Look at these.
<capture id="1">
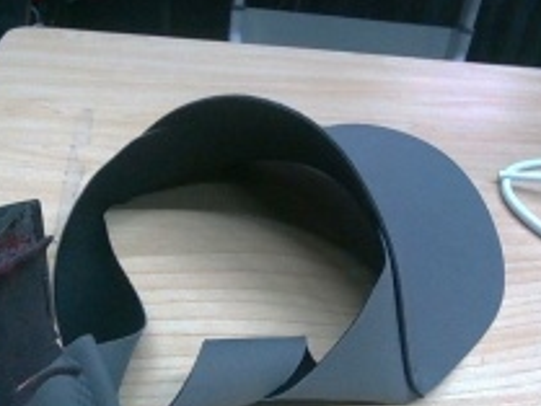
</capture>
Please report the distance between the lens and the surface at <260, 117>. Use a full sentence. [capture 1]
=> The range from the camera to the surface at <260, 117> is 211 millimeters.
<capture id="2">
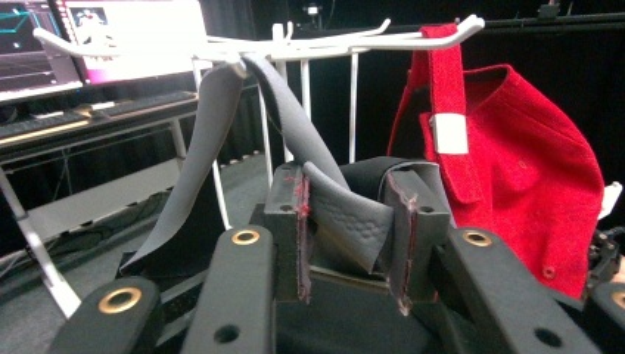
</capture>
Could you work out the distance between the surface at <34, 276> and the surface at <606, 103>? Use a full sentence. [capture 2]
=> From the surface at <34, 276> to the surface at <606, 103> it is 2458 millimeters.
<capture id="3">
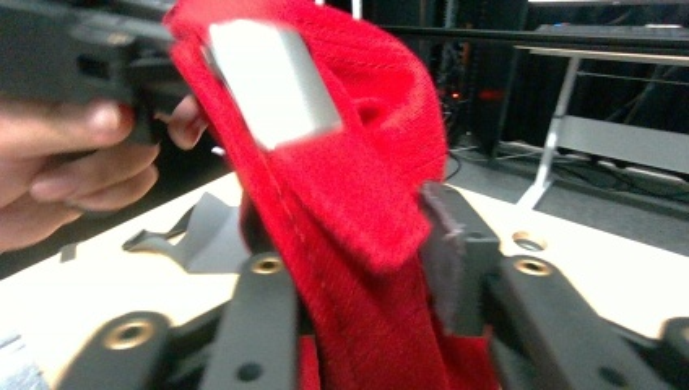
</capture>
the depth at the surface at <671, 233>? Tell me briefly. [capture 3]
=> The surface at <671, 233> sits 1451 millimeters from the camera.
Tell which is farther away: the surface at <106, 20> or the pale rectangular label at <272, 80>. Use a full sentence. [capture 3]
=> Of the surface at <106, 20> and the pale rectangular label at <272, 80>, the one sitting further away is the surface at <106, 20>.
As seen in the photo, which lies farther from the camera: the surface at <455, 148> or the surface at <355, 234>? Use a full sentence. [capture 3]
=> Of the surface at <455, 148> and the surface at <355, 234>, the one farther from the camera is the surface at <455, 148>.
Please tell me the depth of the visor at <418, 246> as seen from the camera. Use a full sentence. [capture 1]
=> The camera sees the visor at <418, 246> at a depth of 234 millimeters.
